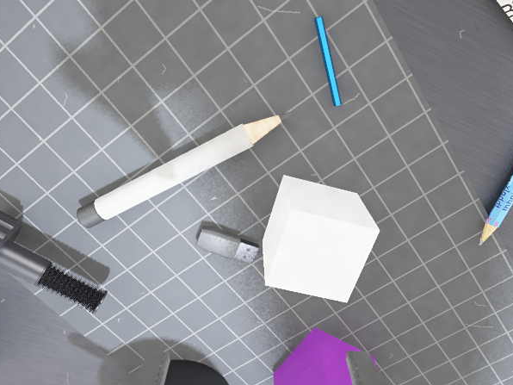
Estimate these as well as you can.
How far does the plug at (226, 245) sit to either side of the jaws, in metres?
left: 0.018 m
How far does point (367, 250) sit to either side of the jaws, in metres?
right: 0.053 m
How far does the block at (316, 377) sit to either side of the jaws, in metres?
right: 0.035 m
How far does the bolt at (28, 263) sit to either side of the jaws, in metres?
left: 0.124 m
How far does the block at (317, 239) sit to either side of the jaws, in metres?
right: 0.029 m
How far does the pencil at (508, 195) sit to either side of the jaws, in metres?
right: 0.140 m
